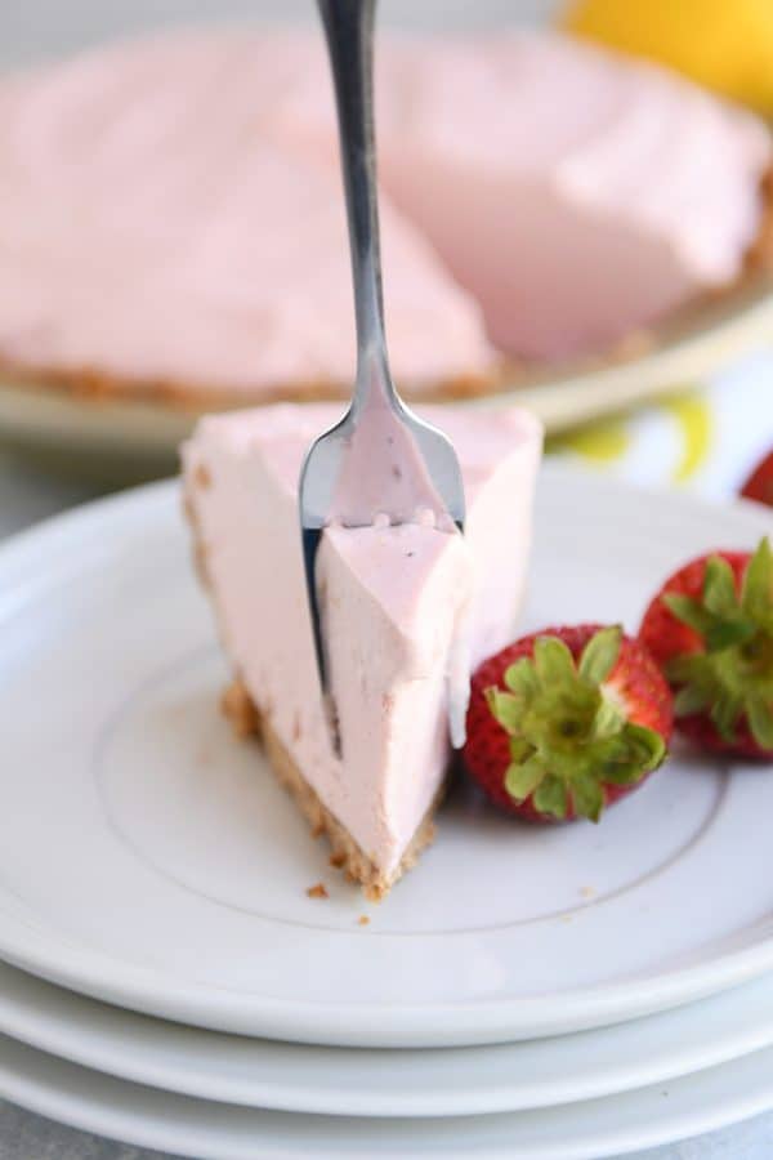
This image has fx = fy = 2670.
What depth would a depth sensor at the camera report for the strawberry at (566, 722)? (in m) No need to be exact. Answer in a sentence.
From where the picture was taken, the strawberry at (566, 722) is about 0.42 meters away.
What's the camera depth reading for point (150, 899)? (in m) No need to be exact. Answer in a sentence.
In this image, the depth of point (150, 899) is roughly 0.41 meters.
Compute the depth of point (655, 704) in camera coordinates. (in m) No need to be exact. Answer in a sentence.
The distance between the camera and point (655, 704) comes out to 0.43 meters.
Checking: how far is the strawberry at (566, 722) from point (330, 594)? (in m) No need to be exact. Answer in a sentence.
Taking depth into account, the strawberry at (566, 722) and point (330, 594) are 0.04 meters apart.
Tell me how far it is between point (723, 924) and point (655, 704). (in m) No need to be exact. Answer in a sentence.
The distance of point (723, 924) from point (655, 704) is about 0.04 meters.
